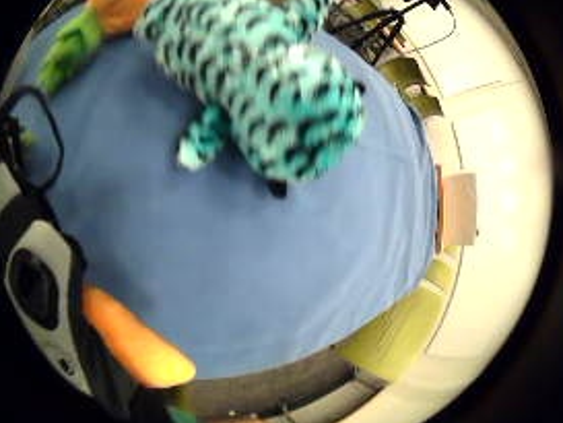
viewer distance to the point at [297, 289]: 117 mm.
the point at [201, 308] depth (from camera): 85 mm.
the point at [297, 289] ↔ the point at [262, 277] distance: 34 mm.
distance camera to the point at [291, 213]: 114 mm.
